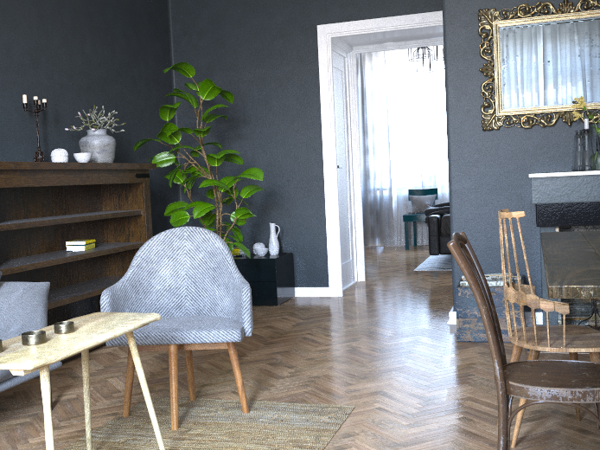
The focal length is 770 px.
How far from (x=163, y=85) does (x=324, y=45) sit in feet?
4.74

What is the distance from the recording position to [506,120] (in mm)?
4956

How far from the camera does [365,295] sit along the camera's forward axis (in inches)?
256

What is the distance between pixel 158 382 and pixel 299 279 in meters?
2.82

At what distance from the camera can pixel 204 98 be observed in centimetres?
555

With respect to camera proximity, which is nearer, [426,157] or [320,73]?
[320,73]

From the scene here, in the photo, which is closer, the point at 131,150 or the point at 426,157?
the point at 131,150

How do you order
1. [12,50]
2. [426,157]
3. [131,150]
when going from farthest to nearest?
[426,157]
[131,150]
[12,50]

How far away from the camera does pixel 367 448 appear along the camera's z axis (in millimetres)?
2835

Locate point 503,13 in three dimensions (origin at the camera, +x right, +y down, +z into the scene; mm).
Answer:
(1283, -1333, 4880)

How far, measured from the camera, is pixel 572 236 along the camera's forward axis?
10.0ft

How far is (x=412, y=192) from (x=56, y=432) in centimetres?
811

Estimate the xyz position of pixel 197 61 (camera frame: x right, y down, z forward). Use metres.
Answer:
(-0.91, -1.45, 6.75)

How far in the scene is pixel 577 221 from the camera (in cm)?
432

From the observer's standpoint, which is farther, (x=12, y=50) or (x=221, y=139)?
(x=221, y=139)

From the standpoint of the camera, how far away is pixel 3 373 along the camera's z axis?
3083 millimetres

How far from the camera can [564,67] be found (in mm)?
4815

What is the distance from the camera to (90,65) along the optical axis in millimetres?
5532

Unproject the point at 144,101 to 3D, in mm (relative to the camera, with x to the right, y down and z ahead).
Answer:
(-1286, -1021, 6313)

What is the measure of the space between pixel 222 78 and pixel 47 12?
1937 mm

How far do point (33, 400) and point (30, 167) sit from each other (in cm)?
123

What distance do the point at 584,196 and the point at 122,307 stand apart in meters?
2.59

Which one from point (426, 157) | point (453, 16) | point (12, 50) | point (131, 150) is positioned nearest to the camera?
point (12, 50)
